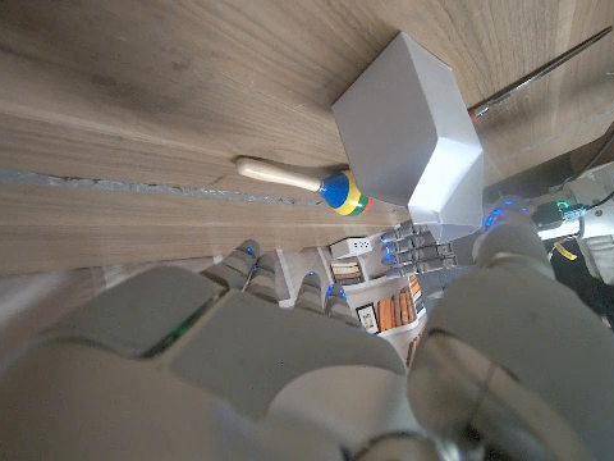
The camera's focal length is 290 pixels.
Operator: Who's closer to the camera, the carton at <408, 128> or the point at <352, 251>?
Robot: The carton at <408, 128>.
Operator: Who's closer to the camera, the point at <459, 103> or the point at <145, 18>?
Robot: The point at <145, 18>.
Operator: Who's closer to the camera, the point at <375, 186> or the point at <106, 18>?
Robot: The point at <106, 18>.
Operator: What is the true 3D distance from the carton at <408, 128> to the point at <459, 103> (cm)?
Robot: 6.1 centimetres.
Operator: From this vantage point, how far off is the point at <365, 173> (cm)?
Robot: 20.7 centimetres.
